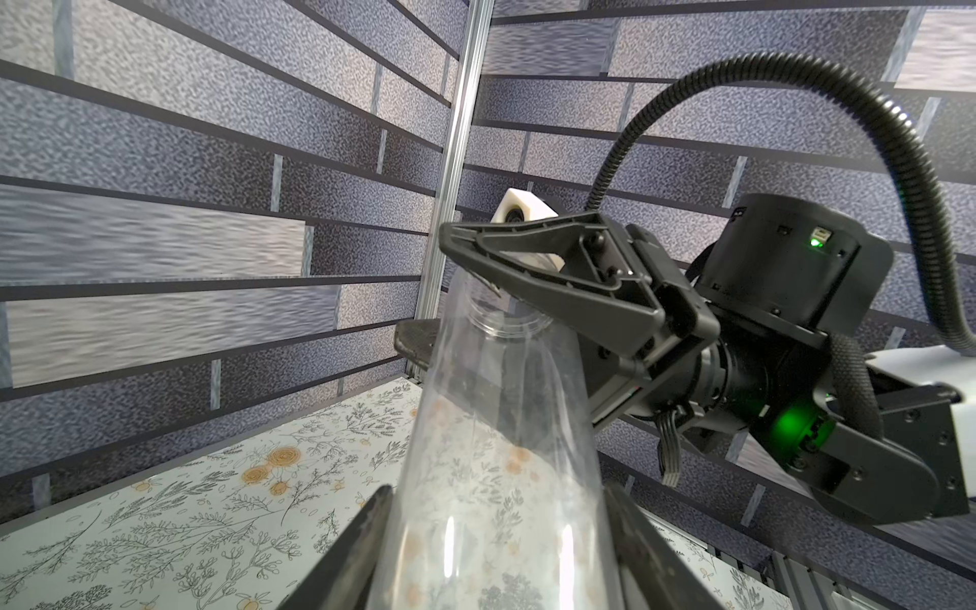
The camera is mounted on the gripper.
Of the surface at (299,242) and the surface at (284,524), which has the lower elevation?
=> surface at (284,524)
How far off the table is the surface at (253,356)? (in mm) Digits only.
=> 94
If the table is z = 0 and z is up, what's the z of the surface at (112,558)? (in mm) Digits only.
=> 0
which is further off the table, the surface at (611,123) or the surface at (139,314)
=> surface at (611,123)
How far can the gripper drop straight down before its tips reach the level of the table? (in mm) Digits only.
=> 289
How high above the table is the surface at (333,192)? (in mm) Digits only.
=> 337
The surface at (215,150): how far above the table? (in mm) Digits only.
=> 355
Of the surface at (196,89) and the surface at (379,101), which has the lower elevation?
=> surface at (196,89)
